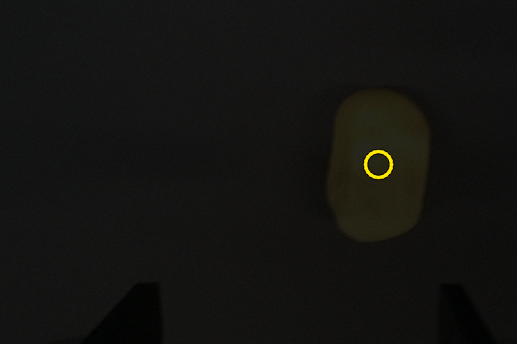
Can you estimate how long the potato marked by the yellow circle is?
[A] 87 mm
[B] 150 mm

[A]

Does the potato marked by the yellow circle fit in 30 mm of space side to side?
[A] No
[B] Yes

[A]

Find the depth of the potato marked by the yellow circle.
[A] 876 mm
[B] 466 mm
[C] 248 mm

[C]

